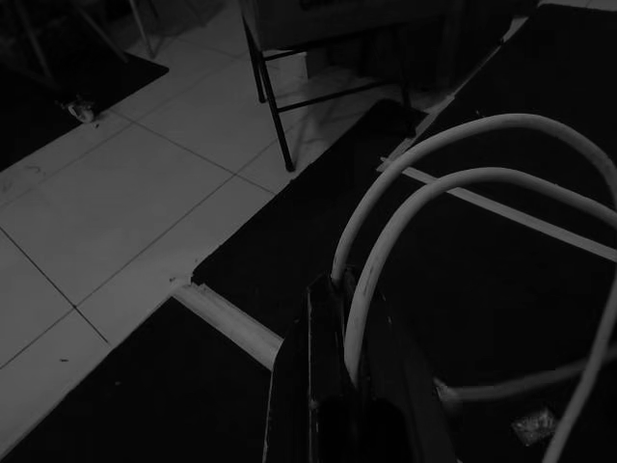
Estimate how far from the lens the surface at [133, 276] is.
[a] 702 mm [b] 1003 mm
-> b
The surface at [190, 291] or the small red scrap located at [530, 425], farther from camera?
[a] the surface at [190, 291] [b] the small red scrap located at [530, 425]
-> a
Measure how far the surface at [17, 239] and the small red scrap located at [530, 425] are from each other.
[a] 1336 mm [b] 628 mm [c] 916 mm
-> a
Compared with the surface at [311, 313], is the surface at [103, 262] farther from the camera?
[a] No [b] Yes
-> b
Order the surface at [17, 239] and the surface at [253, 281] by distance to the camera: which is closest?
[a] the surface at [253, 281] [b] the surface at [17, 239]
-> a
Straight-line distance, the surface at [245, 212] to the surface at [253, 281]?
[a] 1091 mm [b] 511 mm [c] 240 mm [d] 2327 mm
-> c
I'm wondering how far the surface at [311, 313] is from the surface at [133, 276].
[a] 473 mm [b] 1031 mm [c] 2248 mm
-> b
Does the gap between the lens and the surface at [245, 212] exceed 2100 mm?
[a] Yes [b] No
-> b
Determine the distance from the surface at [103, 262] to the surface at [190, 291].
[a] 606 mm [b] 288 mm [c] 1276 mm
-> b
